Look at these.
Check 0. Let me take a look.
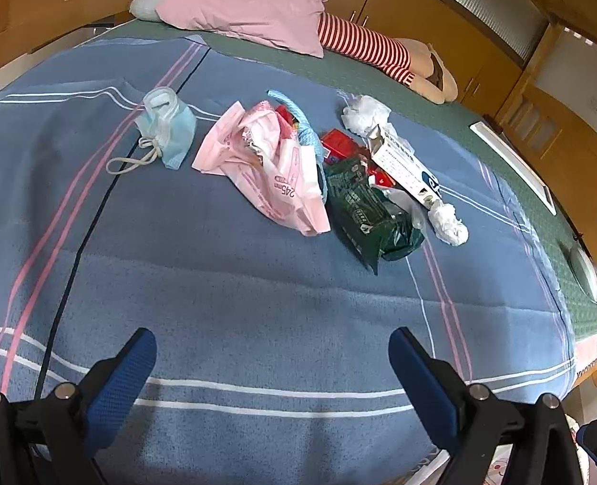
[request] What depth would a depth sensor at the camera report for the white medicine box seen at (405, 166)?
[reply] Roughly 321 millimeters.
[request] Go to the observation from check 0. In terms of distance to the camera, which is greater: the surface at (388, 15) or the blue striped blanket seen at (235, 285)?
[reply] The surface at (388, 15).
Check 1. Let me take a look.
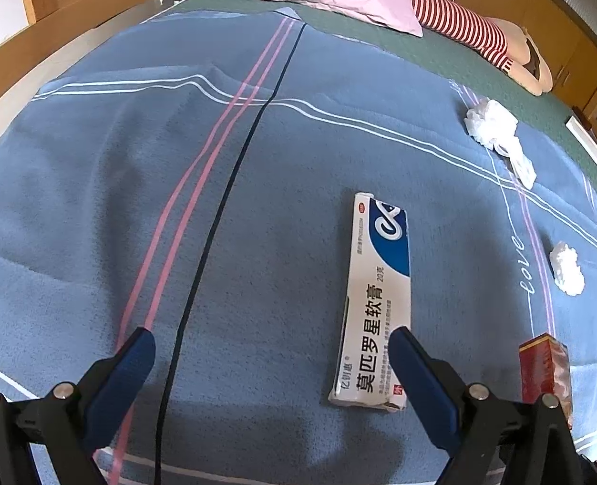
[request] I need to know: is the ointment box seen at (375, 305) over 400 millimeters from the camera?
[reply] No.
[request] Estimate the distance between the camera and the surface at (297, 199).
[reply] Roughly 213 millimeters.
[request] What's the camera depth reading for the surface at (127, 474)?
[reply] Roughly 97 millimeters.
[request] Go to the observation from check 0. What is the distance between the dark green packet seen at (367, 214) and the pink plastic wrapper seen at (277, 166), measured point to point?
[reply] Roughly 87 millimeters.
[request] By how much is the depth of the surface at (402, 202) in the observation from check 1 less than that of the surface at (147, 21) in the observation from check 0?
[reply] 371 millimeters.
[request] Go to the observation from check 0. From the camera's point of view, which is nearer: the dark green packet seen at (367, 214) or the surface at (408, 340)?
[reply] The surface at (408, 340).
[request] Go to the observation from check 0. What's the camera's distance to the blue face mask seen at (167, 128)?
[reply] Roughly 236 millimeters.
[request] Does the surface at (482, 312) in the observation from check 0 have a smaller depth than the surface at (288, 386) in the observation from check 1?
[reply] No.
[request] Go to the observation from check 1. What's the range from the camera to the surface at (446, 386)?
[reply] Roughly 72 millimeters.
